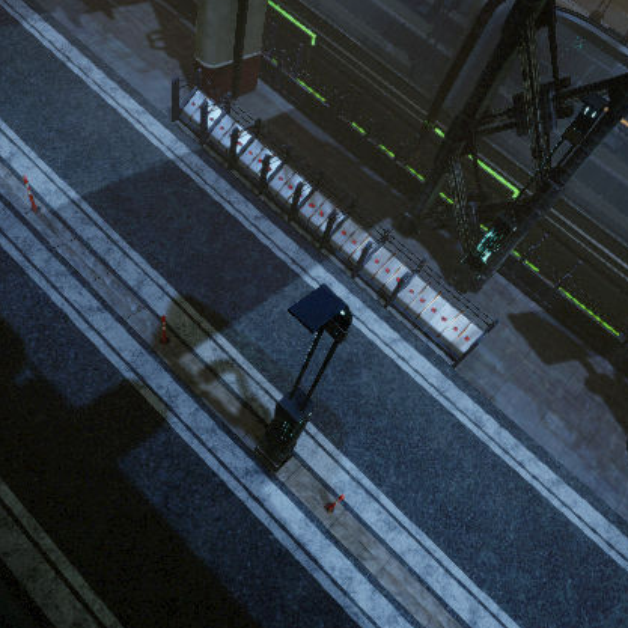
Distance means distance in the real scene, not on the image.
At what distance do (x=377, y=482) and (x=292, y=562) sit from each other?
2.43 metres

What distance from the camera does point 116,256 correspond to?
1163 cm

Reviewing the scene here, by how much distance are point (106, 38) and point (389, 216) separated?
10.7 m

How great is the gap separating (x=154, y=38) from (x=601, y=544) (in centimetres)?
1964

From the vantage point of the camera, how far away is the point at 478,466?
1061 centimetres

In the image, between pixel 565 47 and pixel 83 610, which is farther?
pixel 565 47

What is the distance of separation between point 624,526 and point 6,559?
12.6 metres

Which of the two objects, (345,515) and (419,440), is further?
(419,440)

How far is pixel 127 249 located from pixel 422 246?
811 centimetres

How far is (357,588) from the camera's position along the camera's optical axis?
847 cm

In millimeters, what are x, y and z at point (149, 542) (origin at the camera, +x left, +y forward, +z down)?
(2928, 8112, 4096)

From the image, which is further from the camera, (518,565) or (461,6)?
(461,6)

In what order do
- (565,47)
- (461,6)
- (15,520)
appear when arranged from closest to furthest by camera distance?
1. (15,520)
2. (461,6)
3. (565,47)

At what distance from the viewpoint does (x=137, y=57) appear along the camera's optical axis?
16378 mm

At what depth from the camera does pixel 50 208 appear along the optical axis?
12031mm

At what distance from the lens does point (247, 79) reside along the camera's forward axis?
16.2 metres

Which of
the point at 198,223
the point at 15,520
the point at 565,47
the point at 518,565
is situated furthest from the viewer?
the point at 565,47

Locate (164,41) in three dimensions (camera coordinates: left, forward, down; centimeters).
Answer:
(497, 1728, -889)

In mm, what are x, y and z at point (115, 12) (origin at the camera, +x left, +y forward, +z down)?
(6670, 17525, -9909)

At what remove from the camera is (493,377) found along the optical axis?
40.1ft

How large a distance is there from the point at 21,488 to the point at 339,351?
7.04m

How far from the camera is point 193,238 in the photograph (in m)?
12.5

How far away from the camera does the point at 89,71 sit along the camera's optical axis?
15395 mm
